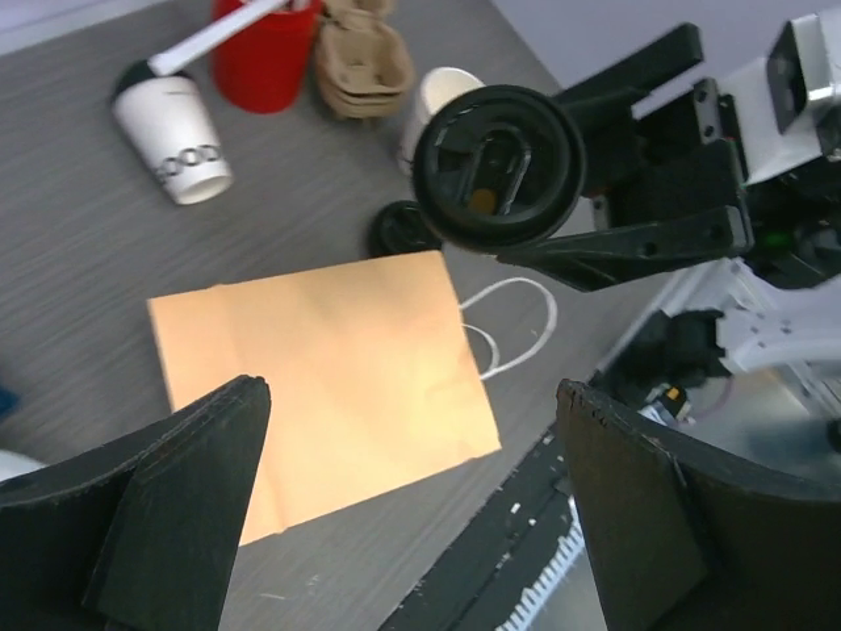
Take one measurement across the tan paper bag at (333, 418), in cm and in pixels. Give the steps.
Real size ≈ 20.6 cm
Edge pixels: (290, 275), (359, 500)
Size in pixels = √((359 − 290)² + (500 − 275)²) = 235 px
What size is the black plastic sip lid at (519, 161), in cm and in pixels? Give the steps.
Real size ≈ 8.8 cm
Edge pixels: (415, 194), (583, 141)
Size in pixels = √((583 − 415)² + (194 − 141)²) = 176 px
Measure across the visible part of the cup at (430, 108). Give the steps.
Real size ≈ 11.9 cm
Edge pixels: (399, 147), (463, 70)
Size in pixels = √((463 − 399)² + (147 − 70)²) = 100 px
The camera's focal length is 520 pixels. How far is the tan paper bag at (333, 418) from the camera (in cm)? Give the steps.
Depth = focal length × real size ÷ size in pixels = 520 × 20.6 ÷ 235 = 45.6 cm
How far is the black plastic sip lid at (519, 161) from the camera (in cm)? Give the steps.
Depth = focal length × real size ÷ size in pixels = 520 × 8.8 ÷ 176 = 26.0 cm
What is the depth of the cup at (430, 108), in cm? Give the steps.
Depth = focal length × real size ÷ size in pixels = 520 × 11.9 ÷ 100 = 61.9 cm
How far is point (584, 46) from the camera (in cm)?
81.4
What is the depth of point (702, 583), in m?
0.07
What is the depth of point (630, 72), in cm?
28.4
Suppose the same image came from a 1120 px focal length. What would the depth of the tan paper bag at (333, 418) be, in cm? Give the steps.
Depth = focal length × real size ÷ size in pixels = 1120 × 20.6 ÷ 235 = 98.2 cm
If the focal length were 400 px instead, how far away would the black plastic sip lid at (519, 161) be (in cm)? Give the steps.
Depth = focal length × real size ÷ size in pixels = 400 × 8.8 ÷ 176 = 20.0 cm
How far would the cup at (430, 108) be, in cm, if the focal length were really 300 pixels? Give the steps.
Depth = focal length × real size ÷ size in pixels = 300 × 11.9 ÷ 100 = 35.7 cm
